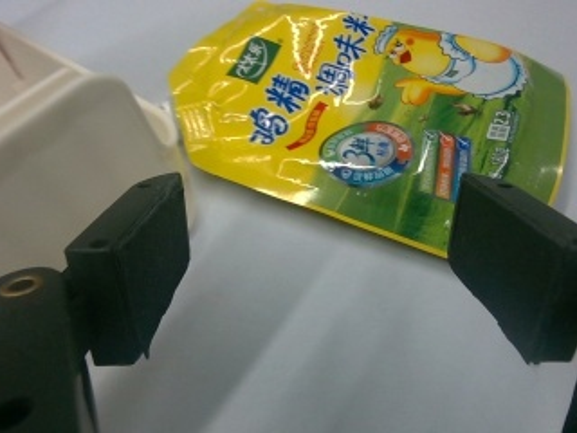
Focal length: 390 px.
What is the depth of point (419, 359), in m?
0.141
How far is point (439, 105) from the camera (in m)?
0.187
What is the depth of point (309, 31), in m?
0.224
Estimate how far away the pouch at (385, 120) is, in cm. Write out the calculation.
Actual size ≈ 20.4 cm
Endpoints: (188, 51), (560, 182)
Apparent size = √((560 − 188)² + (182 − 51)²) = 394 px
Depth = focal length × actual size ÷ apparent size = 390 × 20.4 ÷ 394 = 20.2 cm
